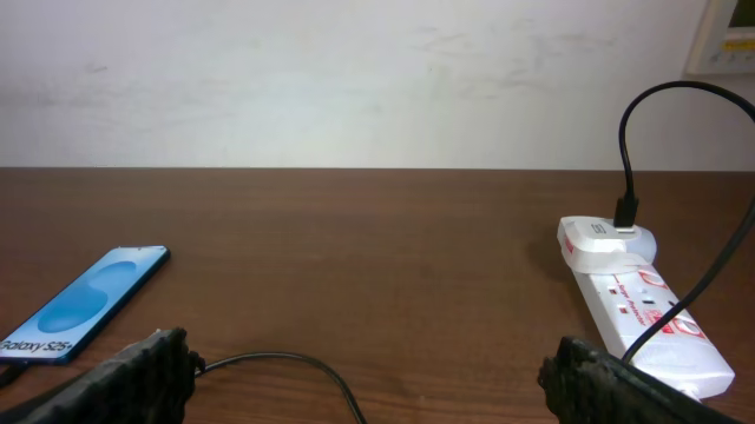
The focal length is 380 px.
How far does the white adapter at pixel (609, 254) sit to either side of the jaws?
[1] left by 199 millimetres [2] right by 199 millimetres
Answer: 2
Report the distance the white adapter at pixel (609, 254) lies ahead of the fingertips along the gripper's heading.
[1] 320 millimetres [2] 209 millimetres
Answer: 2
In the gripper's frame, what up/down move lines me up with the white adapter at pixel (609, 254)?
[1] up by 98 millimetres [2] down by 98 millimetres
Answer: 2
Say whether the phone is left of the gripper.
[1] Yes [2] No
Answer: 1
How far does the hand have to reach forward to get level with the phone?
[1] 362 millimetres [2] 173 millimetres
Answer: 2
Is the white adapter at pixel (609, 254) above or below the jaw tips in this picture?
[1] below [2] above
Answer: 2
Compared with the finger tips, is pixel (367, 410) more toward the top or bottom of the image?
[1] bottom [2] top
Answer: 1
